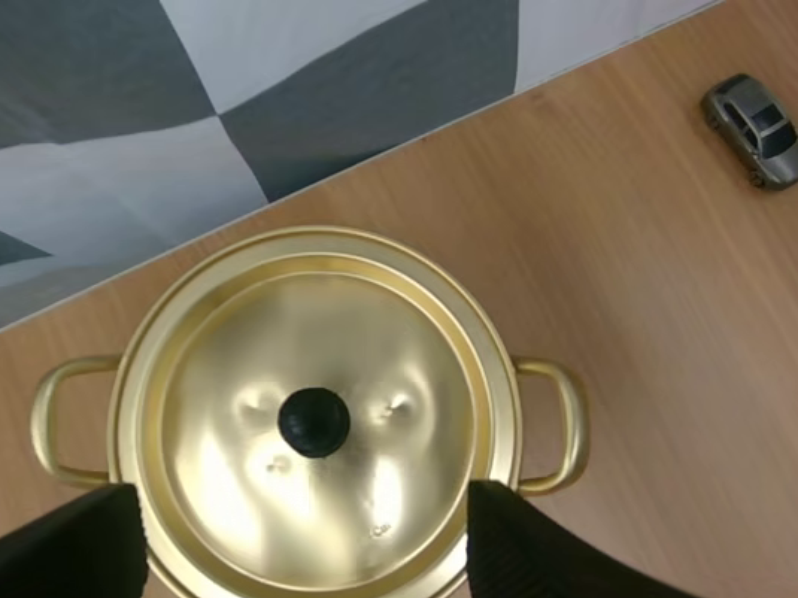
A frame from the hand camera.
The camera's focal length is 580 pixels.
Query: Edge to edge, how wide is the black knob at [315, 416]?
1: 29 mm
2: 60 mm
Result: 1: 29 mm
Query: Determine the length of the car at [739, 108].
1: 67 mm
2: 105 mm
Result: 1: 67 mm
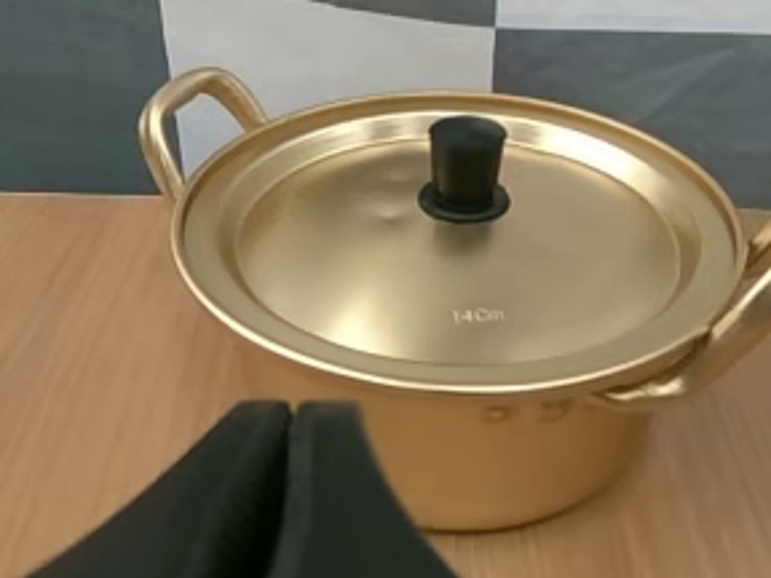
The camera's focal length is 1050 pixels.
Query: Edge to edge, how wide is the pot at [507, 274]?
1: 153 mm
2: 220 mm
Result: 1: 153 mm
